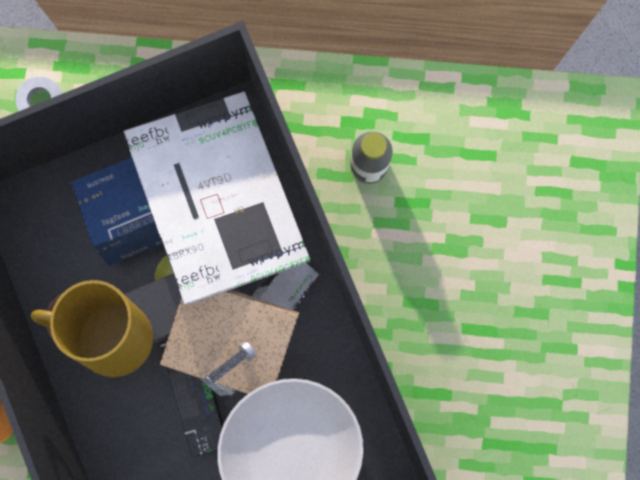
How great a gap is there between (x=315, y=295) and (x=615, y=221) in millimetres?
400

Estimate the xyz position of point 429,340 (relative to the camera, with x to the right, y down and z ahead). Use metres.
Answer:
(0.140, 0.128, 1.435)

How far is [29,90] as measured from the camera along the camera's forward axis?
1.454m

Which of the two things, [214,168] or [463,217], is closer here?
[214,168]

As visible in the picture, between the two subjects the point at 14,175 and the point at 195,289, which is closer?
the point at 195,289

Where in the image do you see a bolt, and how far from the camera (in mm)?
(232, 362), 1268 mm

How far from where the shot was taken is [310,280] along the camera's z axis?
1401 millimetres

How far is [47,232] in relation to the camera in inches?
57.02

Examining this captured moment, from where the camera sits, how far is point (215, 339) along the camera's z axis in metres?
1.293

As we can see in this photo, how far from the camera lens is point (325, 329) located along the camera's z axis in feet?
4.705

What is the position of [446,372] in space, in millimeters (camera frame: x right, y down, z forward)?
(161, 169, 1431)

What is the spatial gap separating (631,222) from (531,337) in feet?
0.653

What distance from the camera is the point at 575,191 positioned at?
145.8 centimetres

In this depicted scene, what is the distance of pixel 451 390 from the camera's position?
56.22 inches

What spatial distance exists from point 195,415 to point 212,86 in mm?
415

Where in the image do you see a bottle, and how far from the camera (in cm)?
[371, 157], 133.3 cm

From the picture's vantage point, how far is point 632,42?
2.252m

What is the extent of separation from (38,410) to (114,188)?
0.283 meters
